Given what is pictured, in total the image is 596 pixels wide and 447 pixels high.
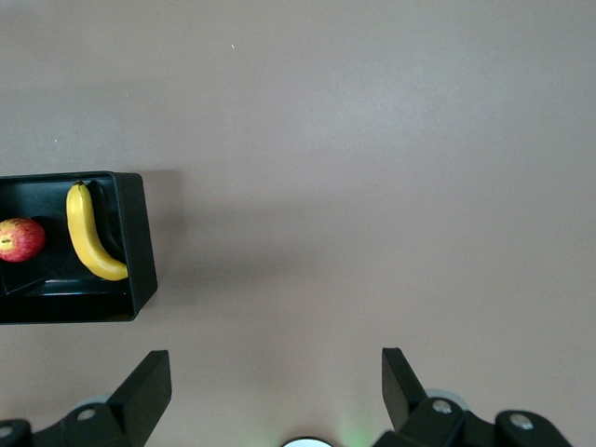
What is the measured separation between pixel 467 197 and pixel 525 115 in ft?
0.514

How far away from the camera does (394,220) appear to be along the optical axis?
2.043 feet

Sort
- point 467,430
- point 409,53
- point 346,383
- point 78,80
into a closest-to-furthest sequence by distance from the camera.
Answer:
point 467,430 → point 409,53 → point 78,80 → point 346,383

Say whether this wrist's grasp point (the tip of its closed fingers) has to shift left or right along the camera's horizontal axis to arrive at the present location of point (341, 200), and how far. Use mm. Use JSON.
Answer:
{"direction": "right", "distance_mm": 81}

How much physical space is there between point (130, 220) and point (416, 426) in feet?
1.883

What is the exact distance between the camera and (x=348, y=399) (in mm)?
697

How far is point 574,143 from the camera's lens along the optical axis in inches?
22.81

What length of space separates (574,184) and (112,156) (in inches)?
31.07

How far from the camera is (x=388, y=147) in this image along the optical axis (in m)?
0.599

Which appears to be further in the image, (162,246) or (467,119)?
(162,246)

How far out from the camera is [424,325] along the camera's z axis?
657mm

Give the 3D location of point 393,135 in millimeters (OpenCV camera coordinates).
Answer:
(154, -148, 595)

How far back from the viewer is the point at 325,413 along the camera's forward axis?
2.317 feet

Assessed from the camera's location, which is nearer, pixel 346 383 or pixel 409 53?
pixel 409 53

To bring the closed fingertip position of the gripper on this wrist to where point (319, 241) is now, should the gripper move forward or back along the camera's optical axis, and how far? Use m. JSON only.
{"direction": "forward", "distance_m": 0.475}

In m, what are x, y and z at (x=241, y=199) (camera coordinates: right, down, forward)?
(-0.103, -0.044, 0.633)

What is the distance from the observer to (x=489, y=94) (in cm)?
57.3

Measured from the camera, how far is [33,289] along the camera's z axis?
69.1cm

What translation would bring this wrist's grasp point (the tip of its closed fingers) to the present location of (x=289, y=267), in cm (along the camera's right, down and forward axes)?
(-0.9, 1.7, 48.8)

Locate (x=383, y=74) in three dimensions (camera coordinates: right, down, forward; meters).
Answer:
(0.133, -0.243, 0.577)

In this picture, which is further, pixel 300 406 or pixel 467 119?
pixel 300 406

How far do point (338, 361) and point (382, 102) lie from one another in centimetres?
47.3

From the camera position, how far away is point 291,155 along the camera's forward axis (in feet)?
2.007

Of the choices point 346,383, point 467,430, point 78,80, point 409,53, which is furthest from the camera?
point 346,383

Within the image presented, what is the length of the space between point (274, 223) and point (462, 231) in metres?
0.326

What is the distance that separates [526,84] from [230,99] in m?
0.477

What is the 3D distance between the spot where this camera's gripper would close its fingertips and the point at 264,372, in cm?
58.3
